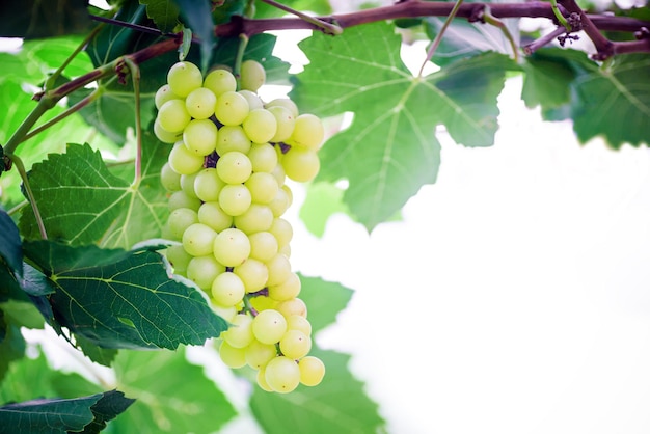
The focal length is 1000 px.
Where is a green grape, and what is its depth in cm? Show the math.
Location: (204, 271)
Opposite edges: (187, 276), (222, 265)
Size in pixels = √((222 − 187)² + (276 − 265)²) = 37 px
Actual size ≈ 1.9 cm
Depth = focal length × actual size / size in pixels = 1000 × 1.9 / 37 = 51.4 cm
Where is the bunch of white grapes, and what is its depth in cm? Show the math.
Location: (241, 213)
Opposite edges: (213, 70), (275, 390)
Size in pixels = √((275 − 213)² + (390 − 70)²) = 326 px
Actual size ≈ 16.9 cm
Depth = focal length × actual size / size in pixels = 1000 × 16.9 / 326 = 51.8 cm
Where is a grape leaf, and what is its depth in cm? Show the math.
Location: (394, 114)
Opposite edges: (302, 110), (497, 110)
Size in pixels = 497 − 302 = 195 px
Actual size ≈ 13.2 cm
Depth = focal length × actual size / size in pixels = 1000 × 13.2 / 195 = 67.7 cm
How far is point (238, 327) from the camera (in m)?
0.495
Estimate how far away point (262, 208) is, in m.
0.520
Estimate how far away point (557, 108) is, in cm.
69.5
